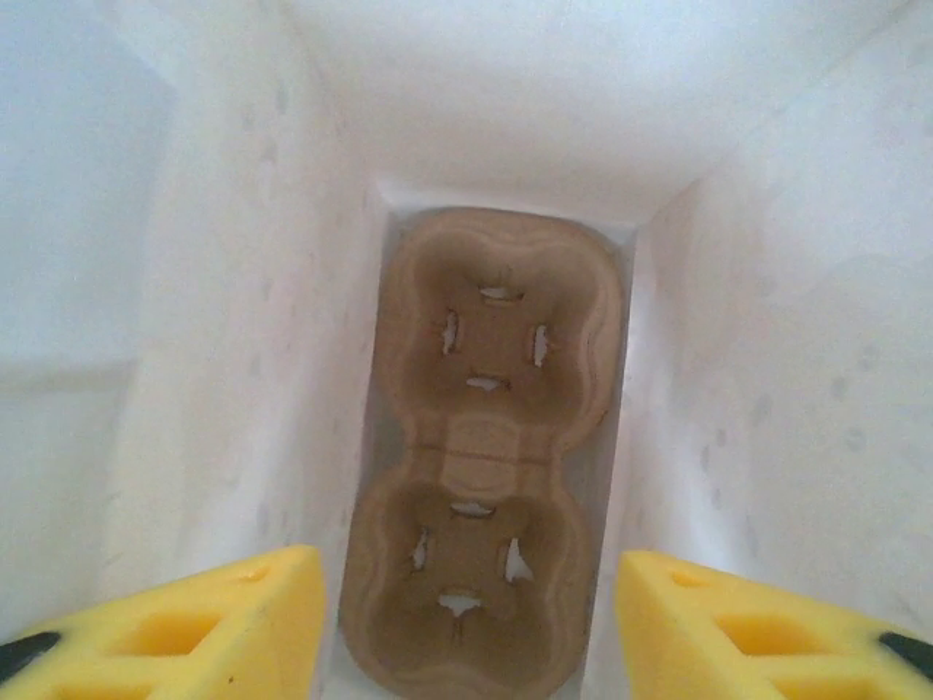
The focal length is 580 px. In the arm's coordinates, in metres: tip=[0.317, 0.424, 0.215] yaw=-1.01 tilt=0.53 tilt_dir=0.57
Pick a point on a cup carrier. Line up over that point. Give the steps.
Cup carrier: at (489, 452)
Spot straight below the gripper: (472, 463)
Error right in the picture ≈ 0.008 m
Error up in the picture ≈ 0.005 m
Picture right, in the arm's axes = (cos(yaw), sin(yaw)) = (cos(-1.01), sin(-1.01)) = (0.532, -0.847)
Picture up, in the arm's axes = (-sin(yaw), cos(yaw)) = (0.847, 0.532)
Move = error right · picture right + error up · picture up = 0.008 · (0.532, -0.847) + 0.005 · (0.847, 0.532) = (0.008, -0.004) m
Target = tip + move = (0.317, 0.424) + (0.008, -0.004) = (0.325, 0.420) m
Length of the move = √(0.008² + (-0.004)²) = 0.009 m
Lined up before the move (within 0.02 m)? 0.009 < 0.02, so yes
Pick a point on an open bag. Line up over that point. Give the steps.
Open bag: at (219, 292)
Spot straight below the gripper: (472, 463)
Error right in the picture ≈ -0.044 m
Error up in the picture ≈ 0.048 m
Picture right, in the arm's axes = (cos(yaw), sin(yaw)) = (cos(-1.01), sin(-1.01)) = (0.532, -0.847)
Picture up, in the arm's axes = (-sin(yaw), cos(yaw)) = (0.847, 0.532)
Move = error right · picture right + error up · picture up = -0.044 · (0.532, -0.847) + 0.048 · (0.847, 0.532) = (0.017, 0.063) m
Target = tip + move = (0.317, 0.424) + (0.017, 0.063) = (0.334, 0.487) m
Length of the move = √(0.017² + 0.063²) = 0.065 m
Lined up before the move (within 0.02 m)? 0.065 ≥ 0.02, so no
